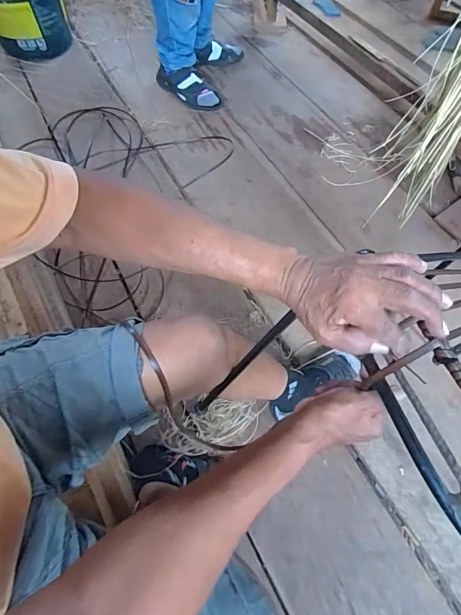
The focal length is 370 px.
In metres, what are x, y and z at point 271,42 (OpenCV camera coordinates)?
(0.178, -1.167, 1.422)

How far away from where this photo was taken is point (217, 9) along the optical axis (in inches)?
59.82

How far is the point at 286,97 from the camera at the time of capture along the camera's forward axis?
127.7cm

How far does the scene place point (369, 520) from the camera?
0.786m

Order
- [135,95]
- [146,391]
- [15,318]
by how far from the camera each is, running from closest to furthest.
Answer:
[146,391], [15,318], [135,95]

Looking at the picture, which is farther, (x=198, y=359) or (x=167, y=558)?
(x=198, y=359)

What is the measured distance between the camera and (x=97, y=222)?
0.334m

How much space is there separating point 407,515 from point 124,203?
83.7 cm

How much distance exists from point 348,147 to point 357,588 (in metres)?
1.147

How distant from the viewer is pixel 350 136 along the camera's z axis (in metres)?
1.175

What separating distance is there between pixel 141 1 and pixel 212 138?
0.956m

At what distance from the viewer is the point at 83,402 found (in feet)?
1.562

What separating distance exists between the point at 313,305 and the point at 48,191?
0.798ft

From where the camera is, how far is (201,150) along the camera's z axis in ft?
3.891

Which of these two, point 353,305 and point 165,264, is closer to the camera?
point 353,305

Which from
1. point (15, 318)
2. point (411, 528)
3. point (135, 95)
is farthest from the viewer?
point (135, 95)

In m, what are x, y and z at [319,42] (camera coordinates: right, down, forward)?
(0.382, -1.146, 1.374)

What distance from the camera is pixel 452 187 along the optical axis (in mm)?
1061

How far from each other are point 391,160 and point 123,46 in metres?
1.206

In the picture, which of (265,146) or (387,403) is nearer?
(387,403)

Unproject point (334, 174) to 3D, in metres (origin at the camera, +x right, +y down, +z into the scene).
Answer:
(0.347, -0.448, 1.125)

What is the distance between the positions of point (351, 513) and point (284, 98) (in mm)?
1303

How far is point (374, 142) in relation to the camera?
1.117m
